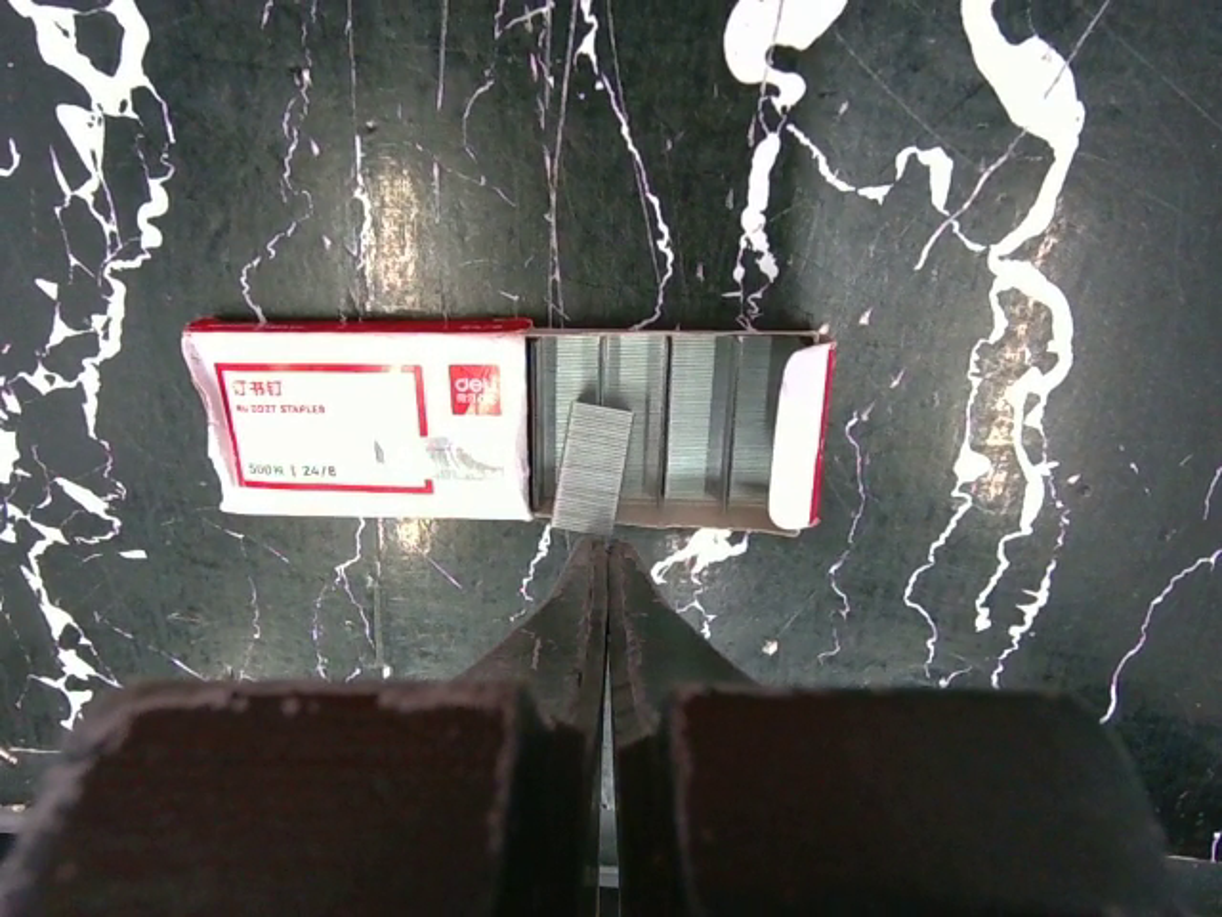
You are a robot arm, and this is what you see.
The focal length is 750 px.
- How wide should I open the fingers to get around the small pale staple strip near column 596, row 440 (metres)? Digits only.
= 0.013
- Give me a length estimate for the small pale staple strip near column 596, row 440. In metres, please. Digits only.
= 0.026
- Could you estimate how far the small pale staple strip near column 596, row 440 is from the camera (metres)? Digits only.
= 0.148
